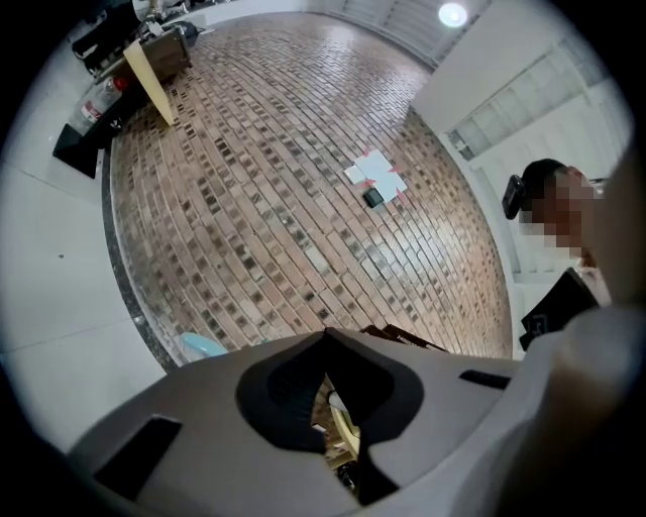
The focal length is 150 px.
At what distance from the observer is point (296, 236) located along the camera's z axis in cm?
63.0

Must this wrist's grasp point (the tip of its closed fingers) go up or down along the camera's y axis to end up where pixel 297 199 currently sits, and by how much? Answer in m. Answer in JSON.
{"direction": "up", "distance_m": 0.303}

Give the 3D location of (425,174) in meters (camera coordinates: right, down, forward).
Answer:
(0.660, -0.535, 0.821)

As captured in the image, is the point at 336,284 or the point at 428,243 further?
the point at 428,243

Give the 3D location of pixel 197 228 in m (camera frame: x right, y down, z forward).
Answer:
(-0.552, -0.118, 0.546)

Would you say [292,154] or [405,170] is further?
[405,170]

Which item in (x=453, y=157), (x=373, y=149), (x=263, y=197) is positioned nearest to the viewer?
(x=263, y=197)

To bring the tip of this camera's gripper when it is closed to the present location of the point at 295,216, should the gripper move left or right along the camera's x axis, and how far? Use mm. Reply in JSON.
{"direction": "left", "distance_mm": 133}

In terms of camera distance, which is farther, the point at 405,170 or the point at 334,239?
the point at 405,170

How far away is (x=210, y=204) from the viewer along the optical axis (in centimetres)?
56.6

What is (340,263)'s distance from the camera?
0.658 m

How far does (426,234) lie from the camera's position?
77.1 cm

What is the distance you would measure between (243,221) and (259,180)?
0.674 ft

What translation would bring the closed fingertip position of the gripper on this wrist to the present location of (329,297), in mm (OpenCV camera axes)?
(14, 124, 527)

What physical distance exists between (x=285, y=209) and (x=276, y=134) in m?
0.438

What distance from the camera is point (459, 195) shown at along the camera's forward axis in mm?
887

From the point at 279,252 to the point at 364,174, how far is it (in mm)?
582

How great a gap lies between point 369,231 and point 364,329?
1.496 feet

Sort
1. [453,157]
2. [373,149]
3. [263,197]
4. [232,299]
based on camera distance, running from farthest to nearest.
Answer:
[453,157], [373,149], [263,197], [232,299]

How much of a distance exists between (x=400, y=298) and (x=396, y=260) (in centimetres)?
19.5

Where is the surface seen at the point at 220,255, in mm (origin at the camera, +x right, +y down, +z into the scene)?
(-429, 1, 561)

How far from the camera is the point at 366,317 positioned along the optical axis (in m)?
0.662

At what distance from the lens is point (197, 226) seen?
546mm

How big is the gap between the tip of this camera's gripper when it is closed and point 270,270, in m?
0.539

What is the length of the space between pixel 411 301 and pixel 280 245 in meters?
0.703

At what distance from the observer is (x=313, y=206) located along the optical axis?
655 mm

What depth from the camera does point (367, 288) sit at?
0.674m
